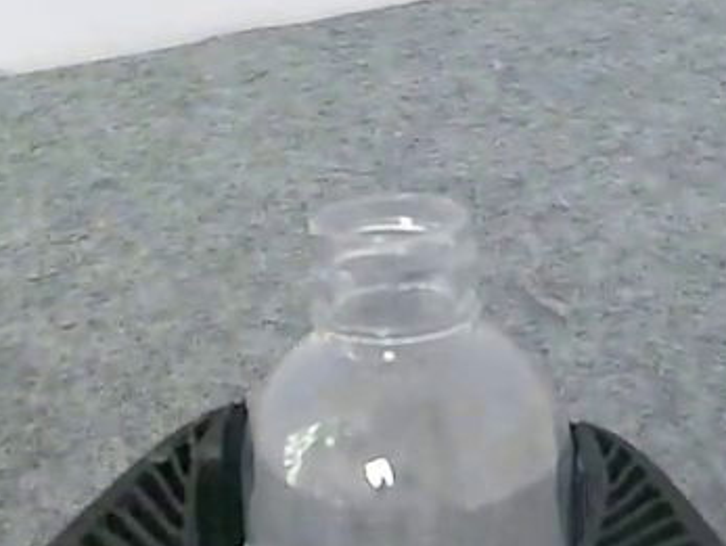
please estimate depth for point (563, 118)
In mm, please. roughly 401 millimeters
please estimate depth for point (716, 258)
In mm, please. roughly 340 millimeters
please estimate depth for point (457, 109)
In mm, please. roughly 412 millimeters
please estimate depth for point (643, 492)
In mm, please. roughly 108 millimeters
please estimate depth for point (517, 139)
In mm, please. roughly 395 millimeters
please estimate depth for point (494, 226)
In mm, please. roughly 359 millimeters
